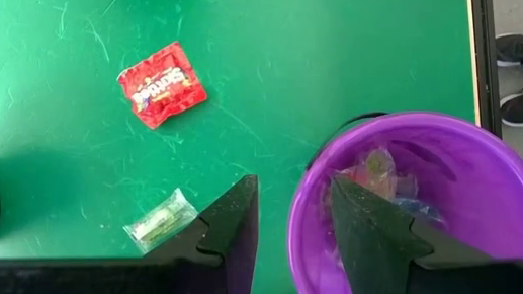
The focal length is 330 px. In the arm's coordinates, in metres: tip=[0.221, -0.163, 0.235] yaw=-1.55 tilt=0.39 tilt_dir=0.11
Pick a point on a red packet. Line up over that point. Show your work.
Red packet: at (160, 84)
Spot straight below the gripper: (284, 161)
Gap right in the picture ≈ -0.132 m
Gap up in the picture ≈ 0.081 m
Picture right, in the arm's axes = (cos(yaw), sin(yaw)) = (cos(-1.55), sin(-1.55)) = (0.021, -1.000)
Picture up, in the arm's axes = (-sin(yaw), cos(yaw)) = (1.000, 0.021)
Move = gap right * picture right + gap up * picture up = -0.132 * (0.021, -1.000) + 0.081 * (1.000, 0.021) = (0.078, 0.134) m
Goal = tip + move = (0.221, -0.163) + (0.078, 0.134) = (0.299, -0.029) m
Distance to move = sqrt(0.078^2 + 0.134^2) = 0.155 m
Lined up to begin with (within 0.02 m)? 0.155 >= 0.02, so no
